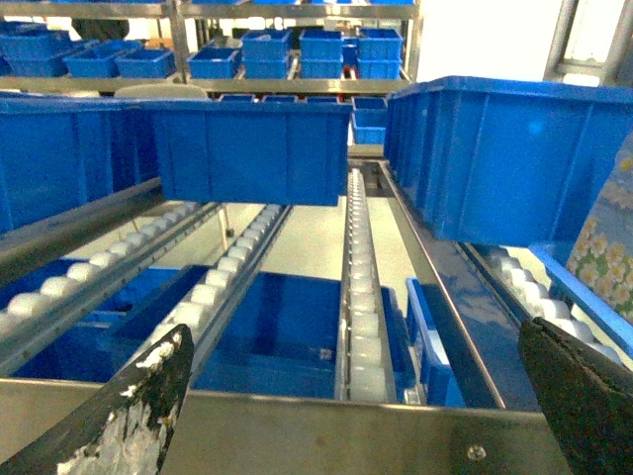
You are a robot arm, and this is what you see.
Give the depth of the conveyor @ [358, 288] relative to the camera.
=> 42.4 cm
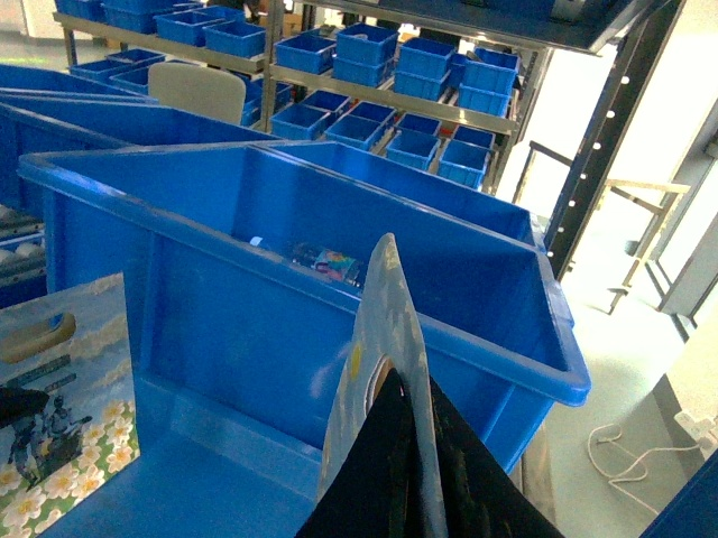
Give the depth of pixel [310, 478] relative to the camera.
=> 35.7 cm
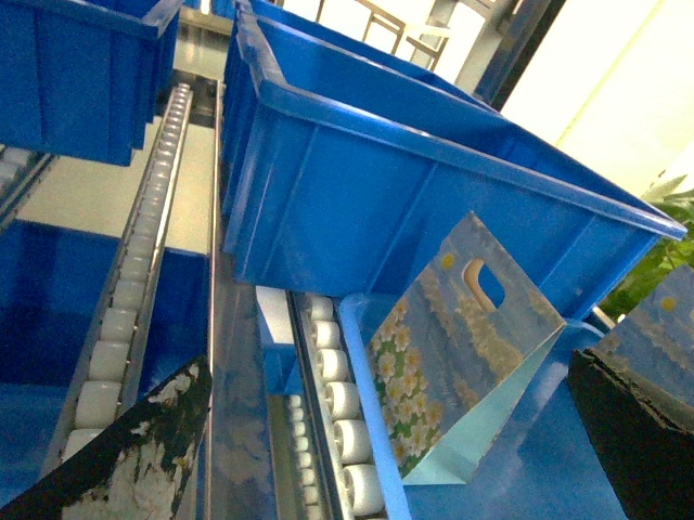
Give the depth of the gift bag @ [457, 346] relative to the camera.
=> 28.7 cm
